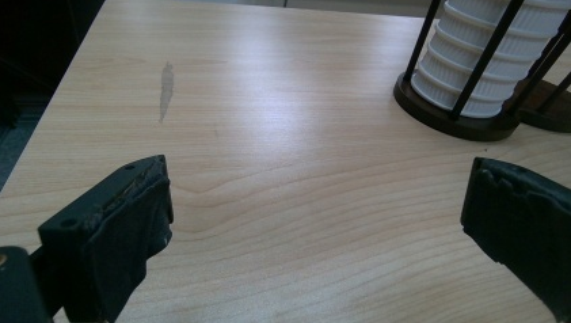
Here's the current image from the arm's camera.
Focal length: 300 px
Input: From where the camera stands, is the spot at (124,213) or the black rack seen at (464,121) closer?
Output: spot at (124,213)
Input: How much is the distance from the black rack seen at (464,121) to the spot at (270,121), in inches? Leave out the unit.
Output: 6.1
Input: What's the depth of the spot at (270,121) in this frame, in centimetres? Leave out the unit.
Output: 21.8
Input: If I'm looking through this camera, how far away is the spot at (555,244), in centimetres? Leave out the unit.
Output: 6.2
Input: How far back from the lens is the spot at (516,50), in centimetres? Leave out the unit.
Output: 20.3
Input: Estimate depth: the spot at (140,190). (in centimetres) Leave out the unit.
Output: 7.1
